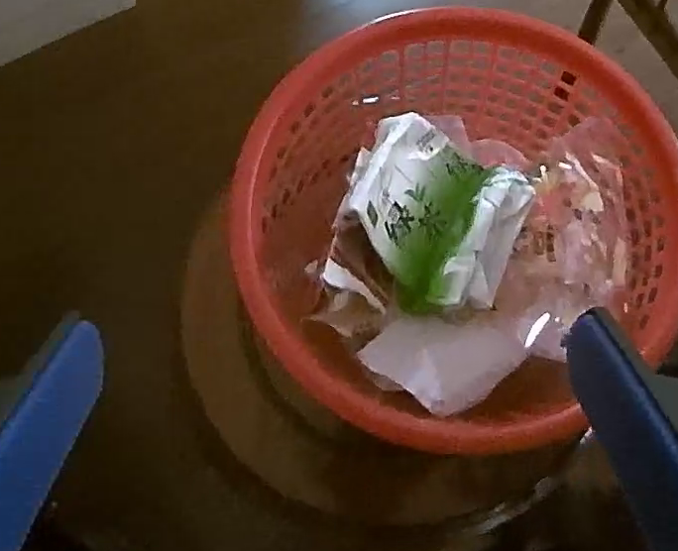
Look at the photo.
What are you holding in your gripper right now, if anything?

Nothing; the jaws are open.

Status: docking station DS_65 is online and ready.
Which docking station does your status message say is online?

The status message says docking station DS_65 is online.

Say the depth of the green-and-white packet at pixel x=439, y=216.

I'd say 0.274 m.

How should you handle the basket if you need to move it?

Grip the rim and keep it upright.

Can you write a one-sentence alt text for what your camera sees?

A red plastic basket containing crumpled wrappers and clear plastic sits between the blue jaws of an open gripper.

Can you estimate how far the surface at x=103, y=86 is from the red basket at pixel x=281, y=152?

That's roughly 0.798 m.

Determine whether the surface at x=234, y=504 is positioned farther from the camera than the red basket at pixel x=281, y=152.

yep

